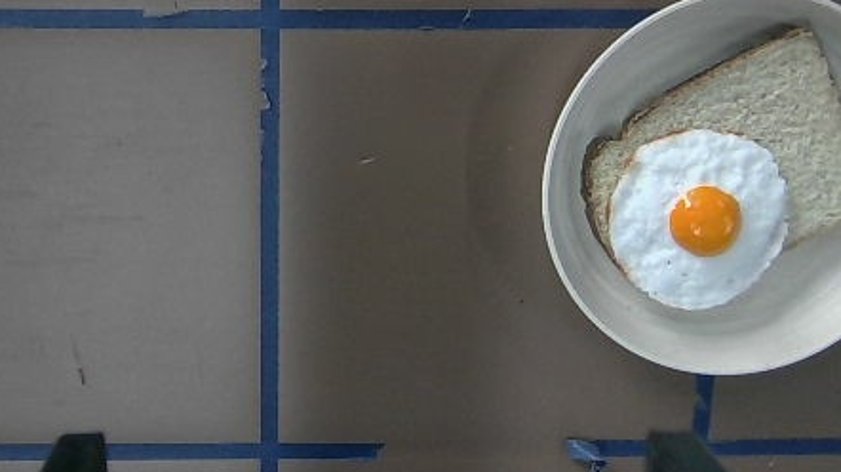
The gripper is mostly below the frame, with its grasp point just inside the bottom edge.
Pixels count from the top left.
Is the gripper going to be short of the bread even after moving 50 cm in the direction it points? no
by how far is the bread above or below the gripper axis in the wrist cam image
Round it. up by 5 cm
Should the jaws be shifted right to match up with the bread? yes
